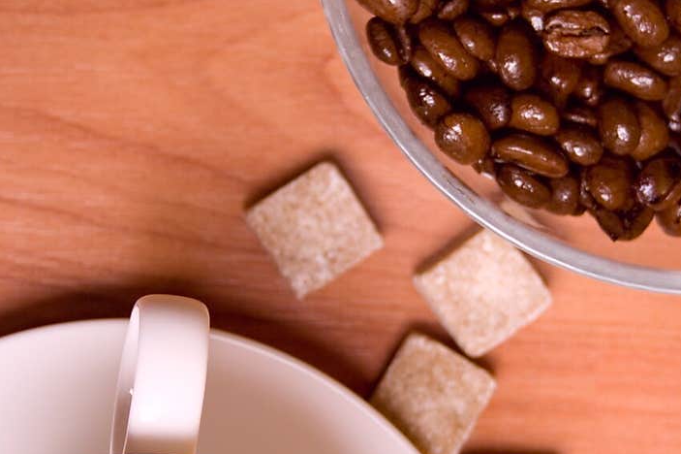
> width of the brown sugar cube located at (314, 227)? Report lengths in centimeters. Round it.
Close to 2 centimeters.
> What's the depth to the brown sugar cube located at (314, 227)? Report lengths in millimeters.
302 millimeters.
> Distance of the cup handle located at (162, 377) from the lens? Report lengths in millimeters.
Roughly 250 millimeters from the viewpoint.
